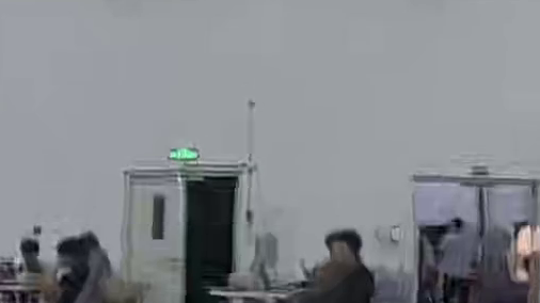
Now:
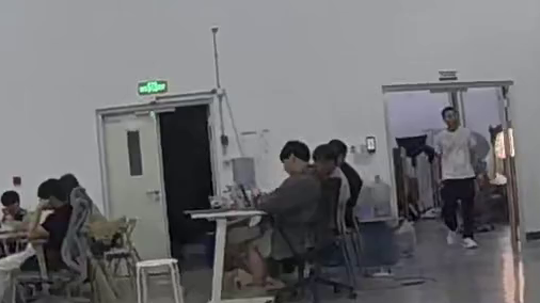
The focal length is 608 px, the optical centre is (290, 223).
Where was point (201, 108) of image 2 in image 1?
[229, 180]
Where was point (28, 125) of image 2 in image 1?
[54, 176]
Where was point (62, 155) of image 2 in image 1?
[84, 210]
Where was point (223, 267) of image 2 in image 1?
out of view
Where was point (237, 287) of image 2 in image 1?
out of view
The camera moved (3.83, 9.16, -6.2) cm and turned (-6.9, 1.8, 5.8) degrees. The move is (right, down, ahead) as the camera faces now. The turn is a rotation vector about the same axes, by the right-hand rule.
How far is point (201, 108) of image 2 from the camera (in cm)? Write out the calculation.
In image 1: (229, 180)
Lens distortion: small
Corrected for the turn = (229, 180) rotated by (6.9, -1.8, -5.8) degrees = (201, 113)
Disparity in y = 113 - 108 = 5 px, too small to triangulate
Depth: about 721.8 cm
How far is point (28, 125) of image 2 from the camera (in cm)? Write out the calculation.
In image 1: (54, 176)
Lens distortion: too large to triangulate
Depth: about 702.5 cm
